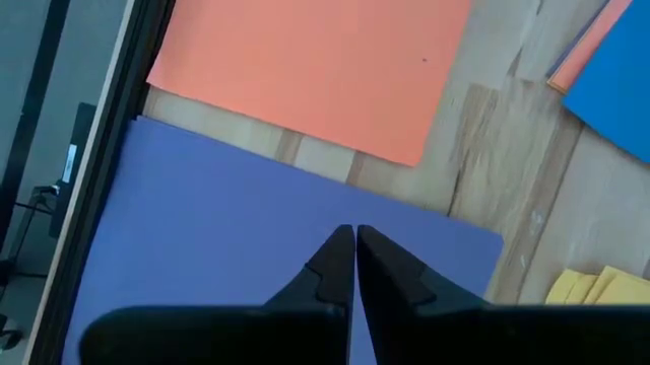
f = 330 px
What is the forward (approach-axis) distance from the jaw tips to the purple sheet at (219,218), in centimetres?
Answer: That'd be 14.7 centimetres.
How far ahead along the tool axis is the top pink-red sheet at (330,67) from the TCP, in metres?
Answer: Estimated 0.178 metres.
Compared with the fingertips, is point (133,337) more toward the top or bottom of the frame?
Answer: Point (133,337) is closer to the bottom edge than the fingertips.
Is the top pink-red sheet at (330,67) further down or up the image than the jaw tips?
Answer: In the image, the top pink-red sheet at (330,67) appears further up.
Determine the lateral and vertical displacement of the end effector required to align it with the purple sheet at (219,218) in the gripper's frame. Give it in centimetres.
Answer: The sideways and vertical offset from the gripper's axis to the purple sheet at (219,218) is 9.9 centimetres to the left and 6.2 centimetres down.
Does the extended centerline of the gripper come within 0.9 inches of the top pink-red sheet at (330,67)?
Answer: No.
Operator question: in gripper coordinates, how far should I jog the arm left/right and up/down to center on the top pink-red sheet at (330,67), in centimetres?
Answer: Move the gripper 0.8 centimetres to the left and 5.5 centimetres up.
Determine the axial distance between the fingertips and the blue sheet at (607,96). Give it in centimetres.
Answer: About 14.0 centimetres along the axis.
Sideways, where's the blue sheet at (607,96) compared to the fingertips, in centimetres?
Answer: From here, 18.6 centimetres to the right.
